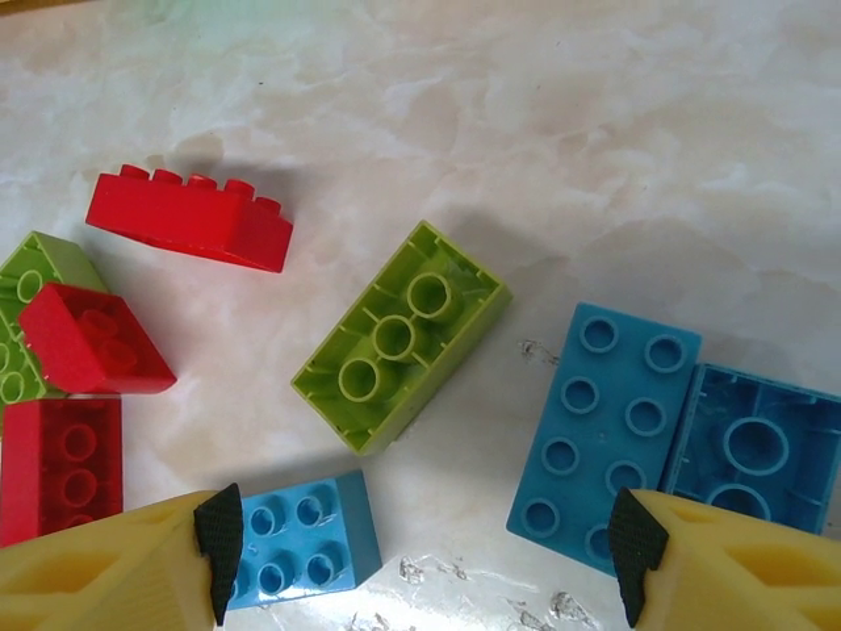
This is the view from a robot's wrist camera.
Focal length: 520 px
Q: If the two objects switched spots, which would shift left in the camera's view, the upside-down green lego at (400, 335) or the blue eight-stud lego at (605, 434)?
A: the blue eight-stud lego
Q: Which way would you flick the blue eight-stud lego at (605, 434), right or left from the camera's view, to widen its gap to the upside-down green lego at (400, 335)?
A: right
